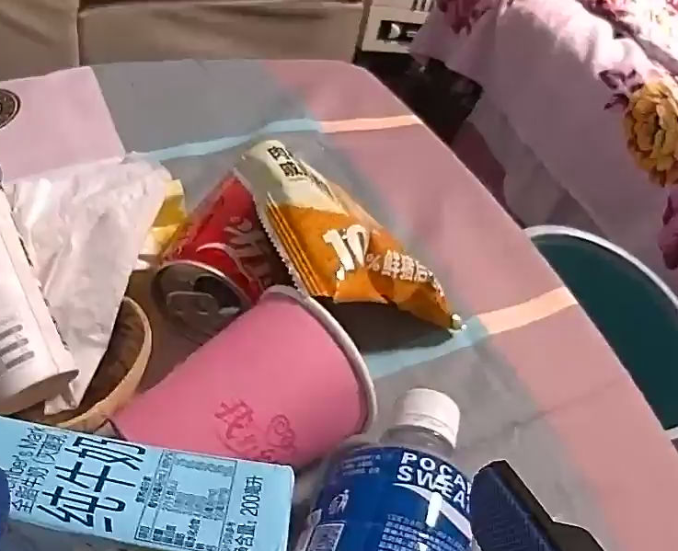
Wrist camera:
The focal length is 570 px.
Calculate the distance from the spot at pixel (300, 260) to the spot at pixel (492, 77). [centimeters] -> 68.7 centimetres.
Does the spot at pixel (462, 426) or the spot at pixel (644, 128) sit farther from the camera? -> The spot at pixel (644, 128).
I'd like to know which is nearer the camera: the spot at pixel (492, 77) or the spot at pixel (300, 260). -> The spot at pixel (300, 260).
